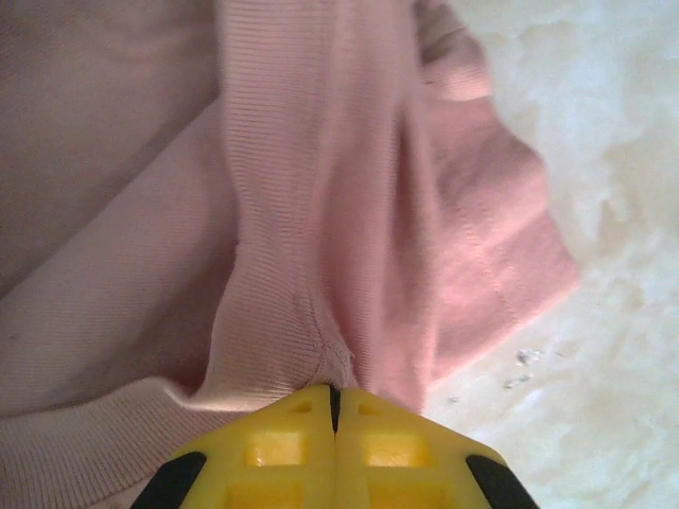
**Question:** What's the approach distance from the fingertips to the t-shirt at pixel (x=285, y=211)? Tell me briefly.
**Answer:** Approximately 26 millimeters.

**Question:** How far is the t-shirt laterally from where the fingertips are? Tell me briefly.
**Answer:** Just about 12 millimeters left.

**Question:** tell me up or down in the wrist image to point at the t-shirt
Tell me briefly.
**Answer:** Shift up.

